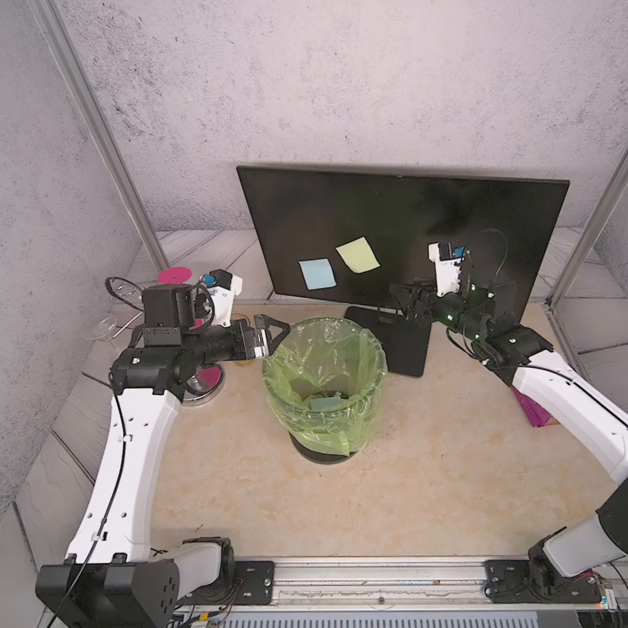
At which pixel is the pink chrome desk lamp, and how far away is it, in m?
(210, 379), 1.055 m
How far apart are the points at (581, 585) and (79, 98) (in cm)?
136.3
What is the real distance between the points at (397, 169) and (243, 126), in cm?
36.7
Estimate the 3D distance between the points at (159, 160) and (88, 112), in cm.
15.7
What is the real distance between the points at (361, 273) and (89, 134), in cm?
65.8
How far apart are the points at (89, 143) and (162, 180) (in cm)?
15.8
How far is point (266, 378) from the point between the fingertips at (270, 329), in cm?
9.7
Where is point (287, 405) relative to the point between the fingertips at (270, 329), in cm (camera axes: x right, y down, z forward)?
3.1, 13.5, -1.5
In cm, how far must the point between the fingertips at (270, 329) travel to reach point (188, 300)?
18.5
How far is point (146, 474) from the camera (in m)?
0.425
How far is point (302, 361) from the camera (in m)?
0.836
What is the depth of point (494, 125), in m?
0.877
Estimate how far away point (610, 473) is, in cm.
46.4
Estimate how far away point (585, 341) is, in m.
1.175
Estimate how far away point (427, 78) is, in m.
0.811
